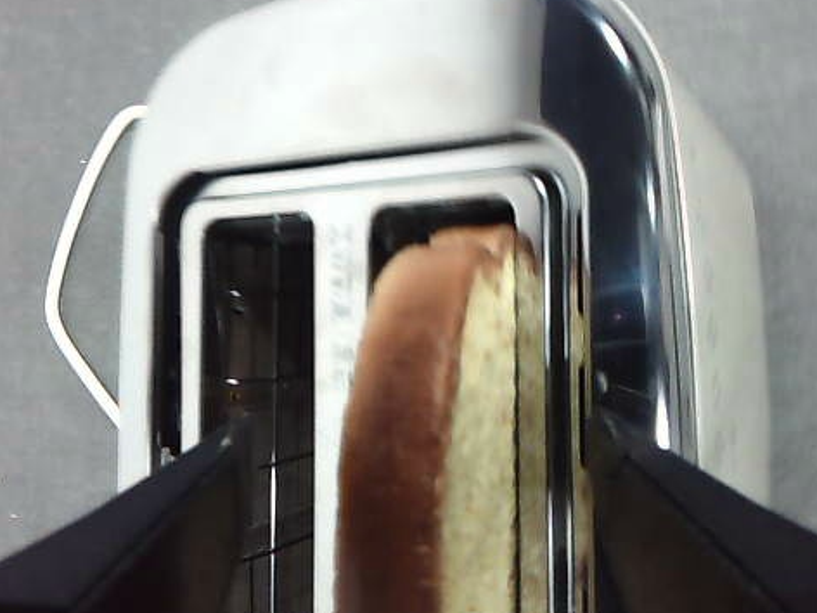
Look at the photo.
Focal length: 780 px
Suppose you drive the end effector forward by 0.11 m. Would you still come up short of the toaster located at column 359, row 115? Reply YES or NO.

NO

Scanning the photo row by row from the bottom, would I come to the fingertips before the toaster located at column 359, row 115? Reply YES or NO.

YES

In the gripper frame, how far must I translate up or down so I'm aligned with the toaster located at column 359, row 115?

42 mm up

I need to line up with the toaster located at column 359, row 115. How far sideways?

16 mm to the left

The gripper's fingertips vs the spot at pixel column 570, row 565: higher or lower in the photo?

higher

